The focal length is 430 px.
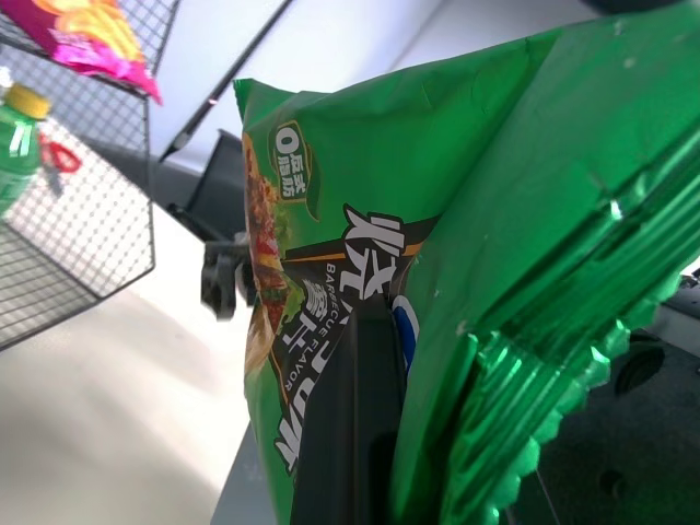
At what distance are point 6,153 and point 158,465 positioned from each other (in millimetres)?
281

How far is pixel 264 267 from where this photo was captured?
157 mm

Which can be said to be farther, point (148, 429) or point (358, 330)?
point (148, 429)

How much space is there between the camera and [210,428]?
0.422 m

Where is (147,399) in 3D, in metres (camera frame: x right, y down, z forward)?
(-0.189, 0.124, 0.394)

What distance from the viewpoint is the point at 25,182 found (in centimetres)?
36.5

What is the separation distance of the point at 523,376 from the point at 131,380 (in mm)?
424

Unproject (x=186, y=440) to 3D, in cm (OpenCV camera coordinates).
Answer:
(-15.0, 15.9, 38.9)

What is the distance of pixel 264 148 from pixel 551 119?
0.098m

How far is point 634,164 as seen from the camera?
0.167 ft

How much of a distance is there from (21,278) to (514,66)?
0.478 metres

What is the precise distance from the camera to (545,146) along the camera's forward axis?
0.063 metres

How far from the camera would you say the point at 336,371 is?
0.232 ft

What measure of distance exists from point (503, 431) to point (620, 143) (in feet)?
0.129

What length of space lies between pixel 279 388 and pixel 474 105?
101 millimetres

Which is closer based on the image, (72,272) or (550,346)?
(550,346)

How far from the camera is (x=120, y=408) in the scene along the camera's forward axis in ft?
1.201

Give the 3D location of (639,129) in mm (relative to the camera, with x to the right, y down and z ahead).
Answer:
(36, -17, 52)

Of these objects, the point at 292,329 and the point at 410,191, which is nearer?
the point at 410,191

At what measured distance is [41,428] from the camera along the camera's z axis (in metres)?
0.304

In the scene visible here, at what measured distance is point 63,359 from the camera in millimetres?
364

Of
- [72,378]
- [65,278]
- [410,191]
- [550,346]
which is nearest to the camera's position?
[550,346]

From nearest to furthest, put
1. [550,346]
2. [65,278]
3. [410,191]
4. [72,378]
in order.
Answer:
[550,346], [410,191], [72,378], [65,278]
